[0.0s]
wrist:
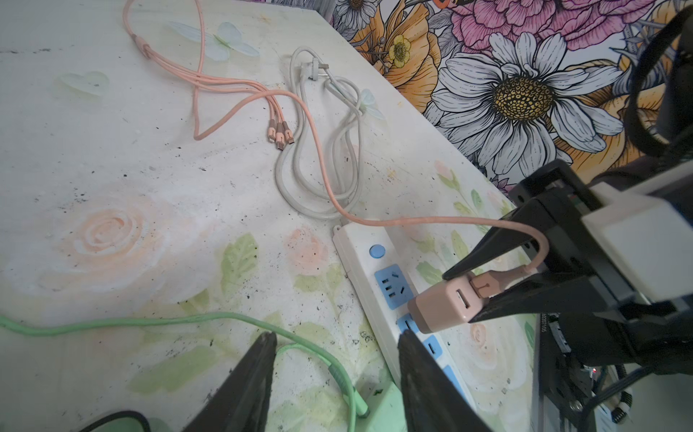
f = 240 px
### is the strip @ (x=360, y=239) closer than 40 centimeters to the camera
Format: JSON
{"value": true}

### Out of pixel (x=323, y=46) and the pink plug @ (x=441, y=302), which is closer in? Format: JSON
{"value": "pink plug @ (x=441, y=302)"}

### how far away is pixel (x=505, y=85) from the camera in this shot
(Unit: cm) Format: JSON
{"value_cm": 51.2}

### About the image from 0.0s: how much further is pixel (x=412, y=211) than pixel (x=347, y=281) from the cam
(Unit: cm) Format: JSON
{"value_cm": 10.8}

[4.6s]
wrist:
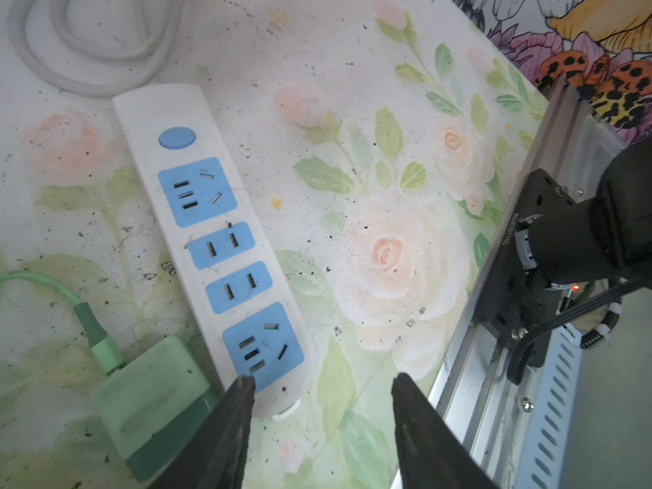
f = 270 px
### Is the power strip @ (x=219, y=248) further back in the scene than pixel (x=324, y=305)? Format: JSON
{"value": false}

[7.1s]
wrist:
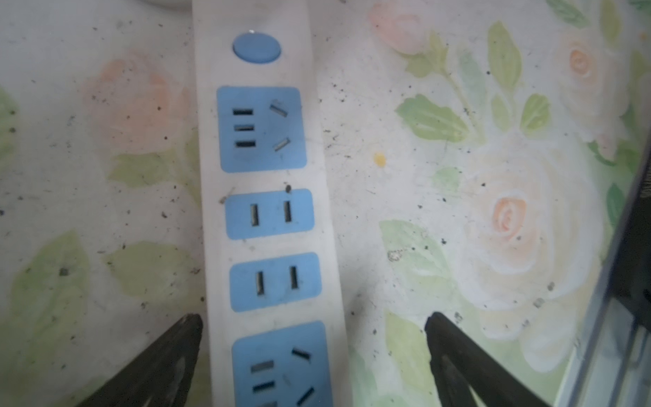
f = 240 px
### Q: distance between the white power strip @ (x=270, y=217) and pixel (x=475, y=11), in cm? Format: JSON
{"value_cm": 21.0}

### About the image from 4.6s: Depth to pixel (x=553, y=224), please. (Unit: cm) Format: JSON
{"value_cm": 23.4}

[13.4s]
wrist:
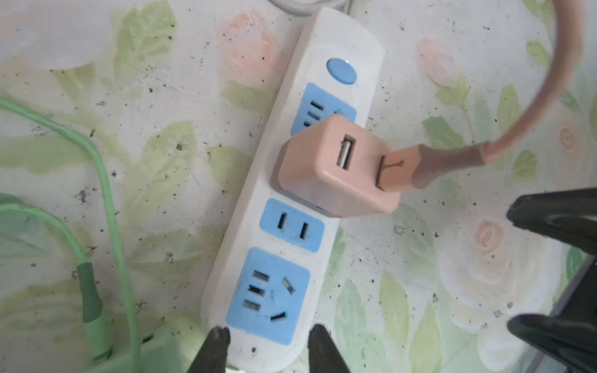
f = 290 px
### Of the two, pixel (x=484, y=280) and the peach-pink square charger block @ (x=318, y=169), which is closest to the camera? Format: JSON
{"value": "peach-pink square charger block @ (x=318, y=169)"}

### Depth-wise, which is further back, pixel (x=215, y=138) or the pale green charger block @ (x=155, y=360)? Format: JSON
{"value": "pixel (x=215, y=138)"}

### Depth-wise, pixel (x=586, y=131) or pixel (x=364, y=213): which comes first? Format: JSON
{"value": "pixel (x=364, y=213)"}

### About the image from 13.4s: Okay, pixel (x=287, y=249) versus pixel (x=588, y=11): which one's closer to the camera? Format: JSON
{"value": "pixel (x=287, y=249)"}

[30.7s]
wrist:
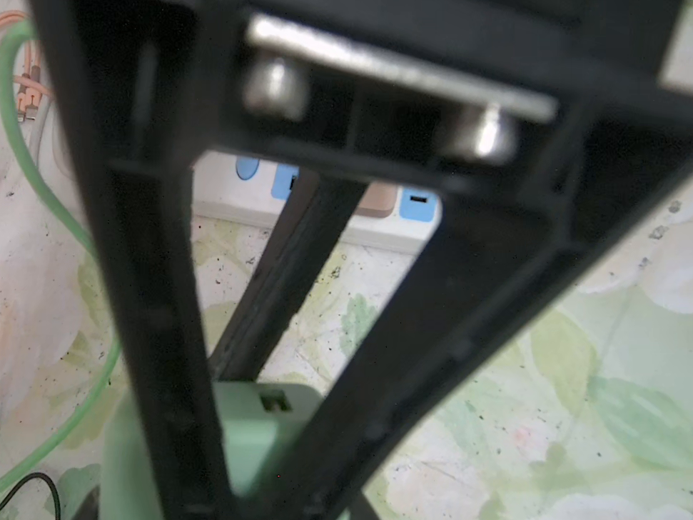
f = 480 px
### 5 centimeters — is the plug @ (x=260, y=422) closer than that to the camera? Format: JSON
{"value": false}

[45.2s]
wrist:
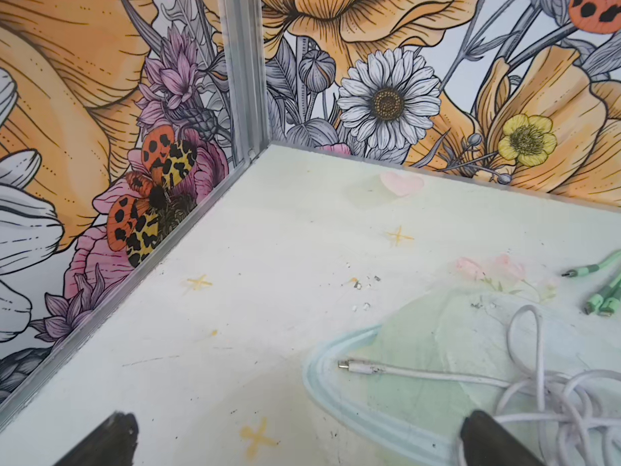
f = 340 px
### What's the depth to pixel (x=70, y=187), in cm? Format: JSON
{"value_cm": 27.8}

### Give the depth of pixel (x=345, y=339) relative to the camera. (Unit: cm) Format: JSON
{"value_cm": 25.7}

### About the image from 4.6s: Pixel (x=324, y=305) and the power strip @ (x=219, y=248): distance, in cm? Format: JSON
{"value_cm": 8.1}

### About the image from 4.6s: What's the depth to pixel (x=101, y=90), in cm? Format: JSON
{"value_cm": 17.4}

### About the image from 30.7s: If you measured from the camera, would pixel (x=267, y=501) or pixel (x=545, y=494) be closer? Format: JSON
{"value": "pixel (x=267, y=501)"}

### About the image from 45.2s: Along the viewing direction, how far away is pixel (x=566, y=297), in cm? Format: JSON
{"value_cm": 29.0}

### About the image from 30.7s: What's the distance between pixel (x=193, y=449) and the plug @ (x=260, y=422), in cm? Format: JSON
{"value_cm": 1.9}

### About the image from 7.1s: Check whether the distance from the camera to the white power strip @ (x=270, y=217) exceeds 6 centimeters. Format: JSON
{"value": true}

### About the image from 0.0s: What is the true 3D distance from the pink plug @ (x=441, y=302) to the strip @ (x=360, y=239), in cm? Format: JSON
{"value_cm": 9.2}

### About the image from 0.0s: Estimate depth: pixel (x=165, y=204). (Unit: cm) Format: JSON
{"value_cm": 20.6}

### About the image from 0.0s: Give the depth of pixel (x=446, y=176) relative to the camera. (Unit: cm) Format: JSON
{"value_cm": 45.6}

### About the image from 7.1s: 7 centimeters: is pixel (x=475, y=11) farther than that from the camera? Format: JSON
{"value": true}

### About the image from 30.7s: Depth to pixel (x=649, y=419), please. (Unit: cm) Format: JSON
{"value_cm": 26.2}

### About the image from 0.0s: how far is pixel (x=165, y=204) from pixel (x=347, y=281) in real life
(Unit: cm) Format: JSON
{"value_cm": 17.6}

